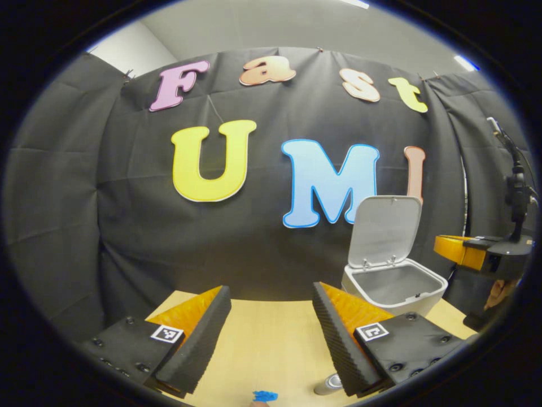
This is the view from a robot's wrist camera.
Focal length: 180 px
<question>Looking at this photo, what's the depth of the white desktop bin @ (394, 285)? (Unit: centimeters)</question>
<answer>40.1 centimeters</answer>
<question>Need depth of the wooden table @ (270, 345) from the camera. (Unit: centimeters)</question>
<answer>39.2 centimeters</answer>
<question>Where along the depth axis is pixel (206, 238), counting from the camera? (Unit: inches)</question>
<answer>24.4 inches</answer>
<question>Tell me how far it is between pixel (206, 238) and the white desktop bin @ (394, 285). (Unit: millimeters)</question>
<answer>662 millimeters</answer>
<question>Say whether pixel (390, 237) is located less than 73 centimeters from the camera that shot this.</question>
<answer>yes</answer>
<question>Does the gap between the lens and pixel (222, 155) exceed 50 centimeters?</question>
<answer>yes</answer>
